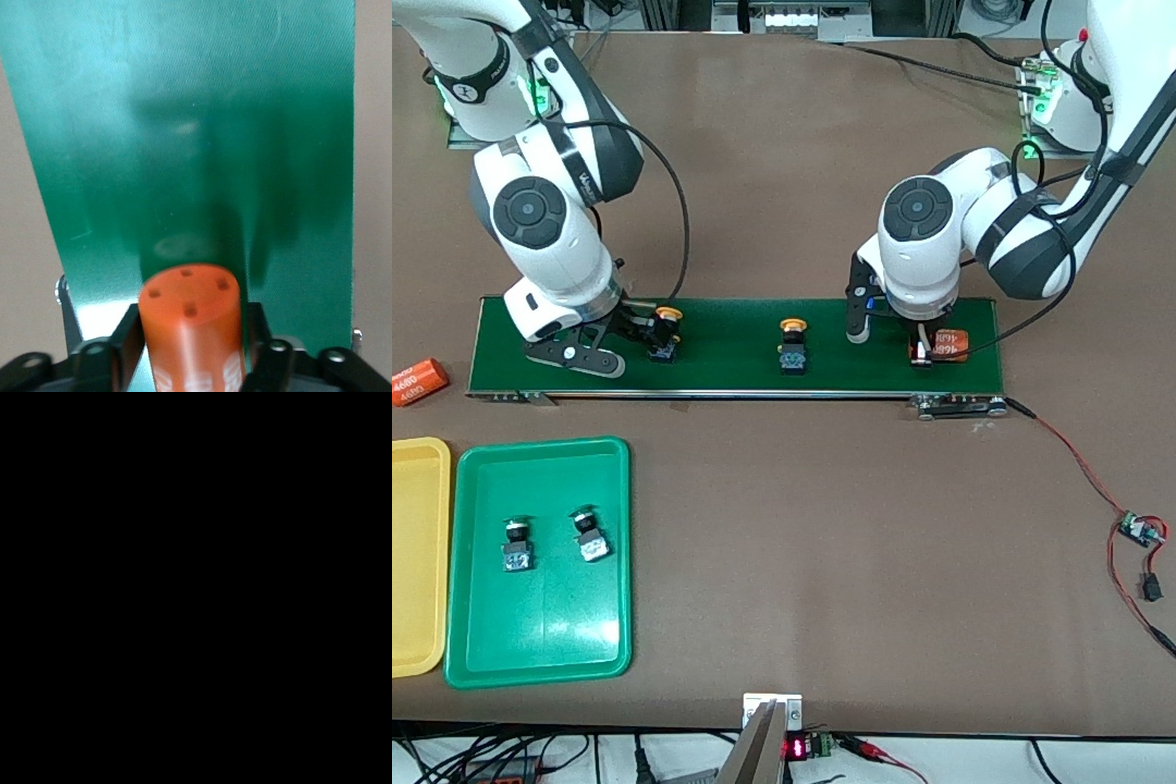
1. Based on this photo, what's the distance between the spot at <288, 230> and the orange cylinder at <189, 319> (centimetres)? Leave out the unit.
6.2
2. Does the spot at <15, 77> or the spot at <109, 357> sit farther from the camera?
spot at <15, 77>
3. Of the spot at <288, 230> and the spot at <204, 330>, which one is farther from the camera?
spot at <288, 230>
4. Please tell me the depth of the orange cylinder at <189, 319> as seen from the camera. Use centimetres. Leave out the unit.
12.4
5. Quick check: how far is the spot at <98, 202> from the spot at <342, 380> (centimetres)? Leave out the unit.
12.0
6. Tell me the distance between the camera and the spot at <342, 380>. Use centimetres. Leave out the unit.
9.1
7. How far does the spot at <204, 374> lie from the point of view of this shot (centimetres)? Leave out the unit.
12.8
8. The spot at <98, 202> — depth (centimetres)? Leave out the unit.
15.1
